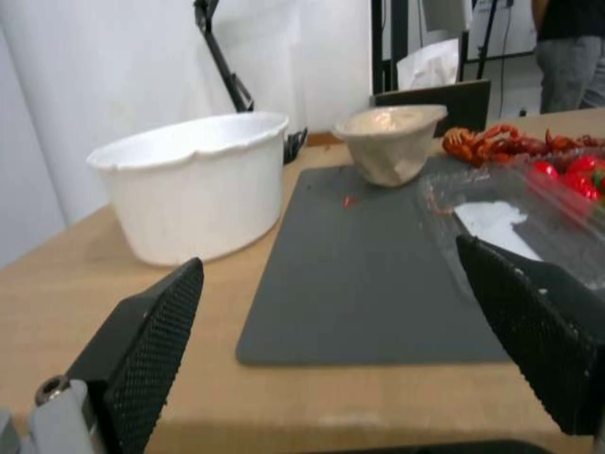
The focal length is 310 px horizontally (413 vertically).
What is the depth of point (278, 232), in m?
0.365
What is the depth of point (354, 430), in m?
0.161
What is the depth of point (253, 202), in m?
0.329
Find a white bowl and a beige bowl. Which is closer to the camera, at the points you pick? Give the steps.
White bowl: at (195, 182), depth ≈ 28.4 cm
Beige bowl: at (391, 142), depth ≈ 37.4 cm
Depths: 28.4 < 37.4
Closer to the camera: white bowl
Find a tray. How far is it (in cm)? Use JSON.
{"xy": [524, 208], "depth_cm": 30.5}
